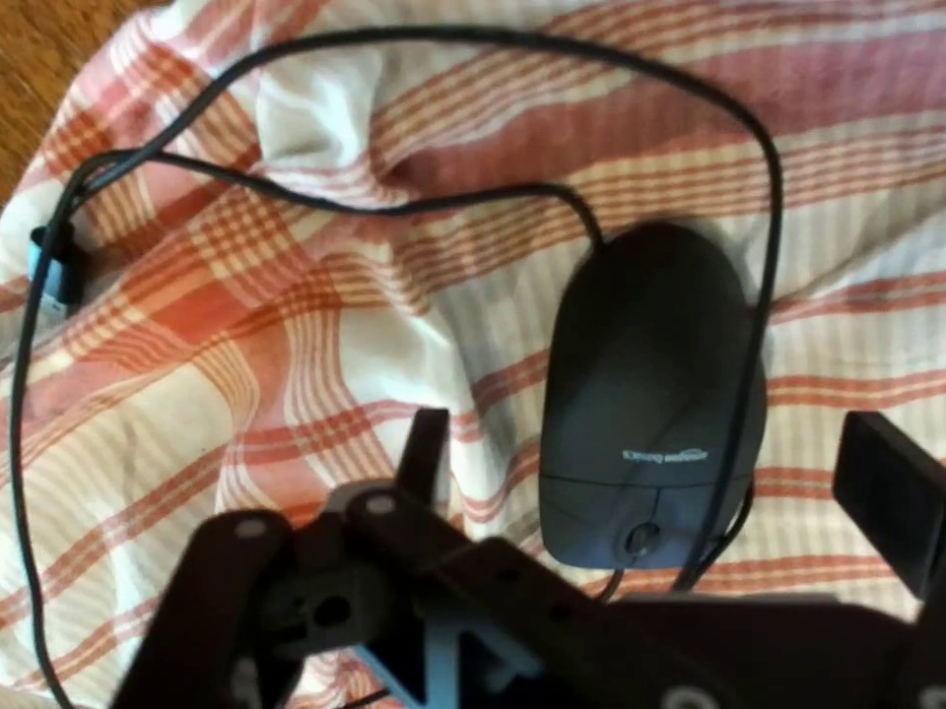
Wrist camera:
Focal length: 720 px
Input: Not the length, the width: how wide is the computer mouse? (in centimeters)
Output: 5.7 cm
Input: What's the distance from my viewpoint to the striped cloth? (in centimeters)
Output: 19.6 cm
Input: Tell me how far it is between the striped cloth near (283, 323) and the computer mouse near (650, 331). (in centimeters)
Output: 9.8 cm
